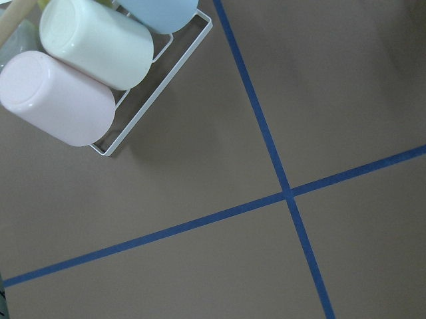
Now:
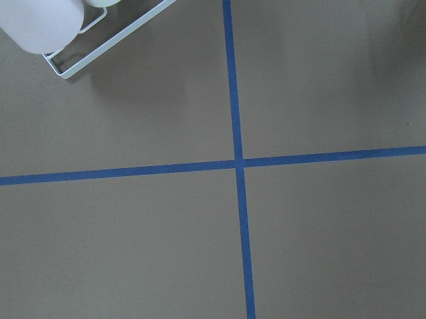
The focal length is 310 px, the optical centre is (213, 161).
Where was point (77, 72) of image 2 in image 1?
[117, 147]
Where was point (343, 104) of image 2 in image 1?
[376, 109]
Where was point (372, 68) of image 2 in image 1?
[395, 67]
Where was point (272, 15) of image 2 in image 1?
[281, 45]
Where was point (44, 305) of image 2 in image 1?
out of view
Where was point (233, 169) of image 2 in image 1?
[284, 201]
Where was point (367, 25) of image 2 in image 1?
[377, 27]
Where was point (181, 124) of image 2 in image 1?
[222, 170]
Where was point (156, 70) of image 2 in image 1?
[187, 126]
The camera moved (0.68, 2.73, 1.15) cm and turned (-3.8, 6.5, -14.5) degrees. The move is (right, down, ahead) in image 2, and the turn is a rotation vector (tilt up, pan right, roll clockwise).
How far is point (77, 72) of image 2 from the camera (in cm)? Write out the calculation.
In image 1: (117, 147)
Lens distortion: small
With the camera's turn undone = (117, 147) rotated by (3.8, -6.5, 14.5) degrees = (86, 96)
Shift in y = 96 - 72 = 24 px
Pixels from centre = 96 - 161 = -65 px
Depth = (focal length × move down - pixels from centre × move ahead) / shift = (310 × 2.73 - (-65) × 1.15) / 24 = (846.3 - (-74.75)) / 24 = 921.05 / 24 = 38.4 cm
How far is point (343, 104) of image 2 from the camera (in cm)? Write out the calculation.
In image 1: (376, 109)
Lens distortion: small
With the camera's turn undone = (376, 109) rotated by (3.8, -6.5, 14.5) degrees = (345, 128)
Shift in y = 128 - 104 = 24 px
Pixels from centre = 128 - 161 = -33 px
Depth = (focal length × move down - pixels from centre × move ahead) / shift = (310 × 2.73 - (-33) × 1.15) / 24 = (846.3 - (-37.95)) / 24 = 884.25 / 24 = 36.8 cm
